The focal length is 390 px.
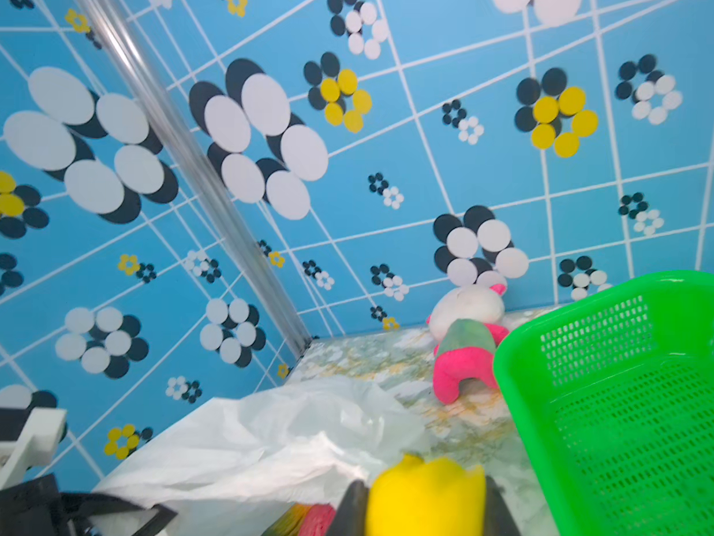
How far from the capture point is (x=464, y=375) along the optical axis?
510 millimetres

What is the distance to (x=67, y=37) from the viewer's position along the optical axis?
0.67 m

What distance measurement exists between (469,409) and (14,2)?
0.82 meters

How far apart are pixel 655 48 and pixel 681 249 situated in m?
0.26

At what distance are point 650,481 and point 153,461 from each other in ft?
1.42

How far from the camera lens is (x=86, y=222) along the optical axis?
64.9 cm

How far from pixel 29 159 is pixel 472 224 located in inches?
25.30

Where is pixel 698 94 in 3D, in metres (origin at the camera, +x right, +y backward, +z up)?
(0.418, -0.423, 0.201)

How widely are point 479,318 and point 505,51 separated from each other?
1.140 feet

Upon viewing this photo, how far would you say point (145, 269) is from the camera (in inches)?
27.77

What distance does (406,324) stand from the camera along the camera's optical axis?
2.603 feet

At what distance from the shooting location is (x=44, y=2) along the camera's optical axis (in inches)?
25.78

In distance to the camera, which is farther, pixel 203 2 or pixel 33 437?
pixel 203 2

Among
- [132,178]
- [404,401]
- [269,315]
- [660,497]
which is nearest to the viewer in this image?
[660,497]

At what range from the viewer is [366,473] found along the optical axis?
0.706 feet

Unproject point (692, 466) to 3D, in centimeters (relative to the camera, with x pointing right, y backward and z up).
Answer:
(31.6, -31.8, -17.7)

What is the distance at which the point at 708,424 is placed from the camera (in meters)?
0.34

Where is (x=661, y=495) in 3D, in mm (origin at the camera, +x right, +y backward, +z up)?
(281, -315, -197)

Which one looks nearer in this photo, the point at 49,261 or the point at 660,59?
the point at 660,59

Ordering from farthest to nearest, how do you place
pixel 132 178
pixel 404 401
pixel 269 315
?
1. pixel 269 315
2. pixel 132 178
3. pixel 404 401

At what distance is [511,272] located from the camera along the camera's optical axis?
64.0 centimetres

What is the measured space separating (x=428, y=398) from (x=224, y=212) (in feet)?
1.74
